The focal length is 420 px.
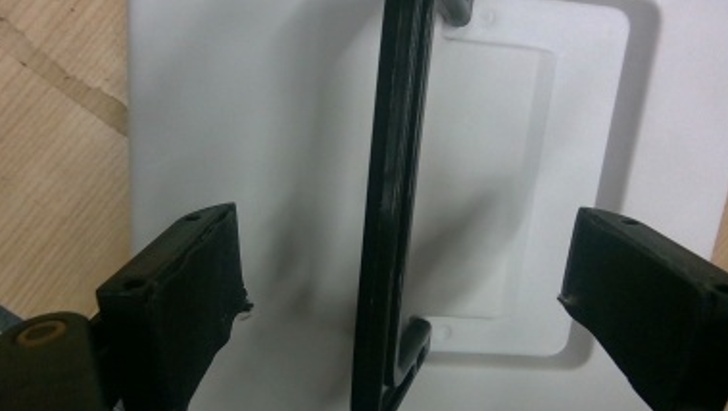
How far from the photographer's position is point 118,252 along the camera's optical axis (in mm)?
147

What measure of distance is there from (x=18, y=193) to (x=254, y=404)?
108mm

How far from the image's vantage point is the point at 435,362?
133 millimetres

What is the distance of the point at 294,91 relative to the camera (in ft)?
0.383

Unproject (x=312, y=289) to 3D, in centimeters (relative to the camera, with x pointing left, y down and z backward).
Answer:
(1.6, 2.6, -12.8)

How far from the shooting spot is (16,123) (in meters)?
0.138

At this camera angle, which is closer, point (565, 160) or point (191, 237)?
point (191, 237)

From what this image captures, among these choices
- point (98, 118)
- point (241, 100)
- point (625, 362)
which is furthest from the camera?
point (98, 118)

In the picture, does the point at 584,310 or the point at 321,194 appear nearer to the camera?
the point at 584,310

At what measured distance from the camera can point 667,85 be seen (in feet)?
0.395

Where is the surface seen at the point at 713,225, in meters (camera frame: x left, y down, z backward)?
(-0.108, 0.006, -0.127)

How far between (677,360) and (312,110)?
9.8cm

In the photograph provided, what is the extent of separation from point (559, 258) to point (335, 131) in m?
0.080

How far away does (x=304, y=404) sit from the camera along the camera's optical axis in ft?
0.441

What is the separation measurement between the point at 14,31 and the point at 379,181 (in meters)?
0.137

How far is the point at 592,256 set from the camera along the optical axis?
87mm

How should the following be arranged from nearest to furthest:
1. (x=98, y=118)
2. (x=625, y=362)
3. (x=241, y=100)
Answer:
(x=625, y=362) < (x=241, y=100) < (x=98, y=118)

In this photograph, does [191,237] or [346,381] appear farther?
[346,381]

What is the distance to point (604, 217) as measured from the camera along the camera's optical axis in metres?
0.087

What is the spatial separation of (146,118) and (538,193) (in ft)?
0.379

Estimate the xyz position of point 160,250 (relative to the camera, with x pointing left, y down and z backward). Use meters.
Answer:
(0.037, 0.008, -0.075)

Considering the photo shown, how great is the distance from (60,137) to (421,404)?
150mm

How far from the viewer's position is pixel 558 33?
11.9 centimetres
